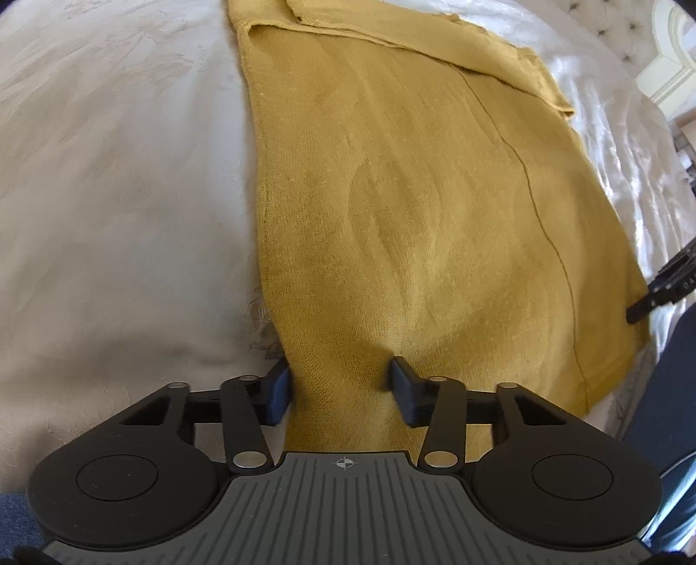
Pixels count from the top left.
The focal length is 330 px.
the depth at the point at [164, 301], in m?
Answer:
~0.123 m
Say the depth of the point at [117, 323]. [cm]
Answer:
~11.4 cm
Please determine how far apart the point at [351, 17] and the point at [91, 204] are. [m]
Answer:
~0.275 m
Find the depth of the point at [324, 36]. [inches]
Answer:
~7.9 in
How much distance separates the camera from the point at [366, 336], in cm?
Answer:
~13.9 cm
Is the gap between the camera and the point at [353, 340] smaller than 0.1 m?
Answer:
no
